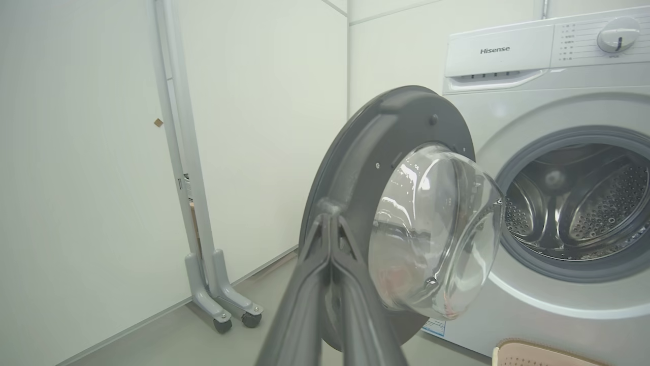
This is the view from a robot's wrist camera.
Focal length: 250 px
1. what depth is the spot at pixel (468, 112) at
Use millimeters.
533
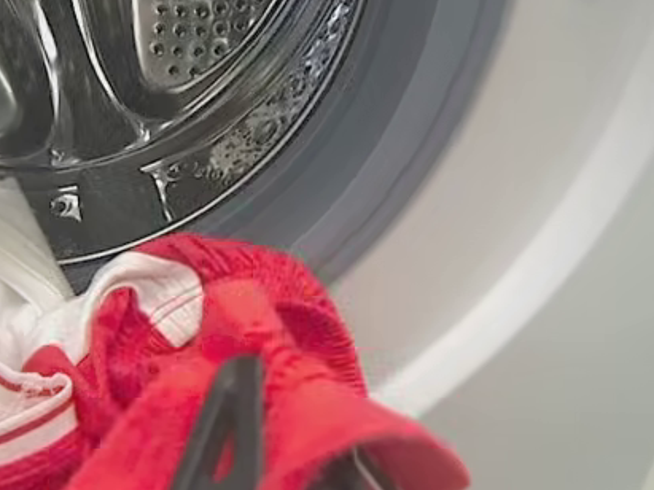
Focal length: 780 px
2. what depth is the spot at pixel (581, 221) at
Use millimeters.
315
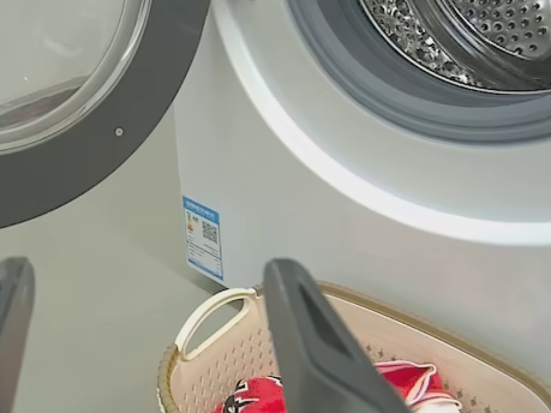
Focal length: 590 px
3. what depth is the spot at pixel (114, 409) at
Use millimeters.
618
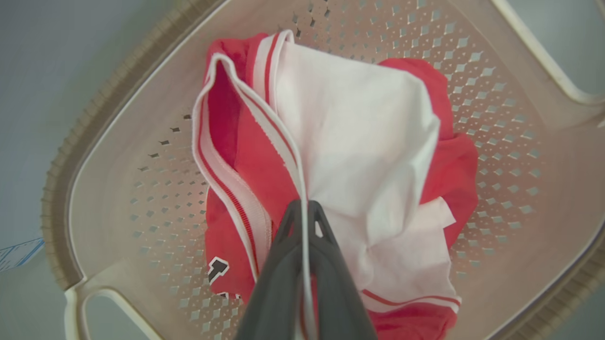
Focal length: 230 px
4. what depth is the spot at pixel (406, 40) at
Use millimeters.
243
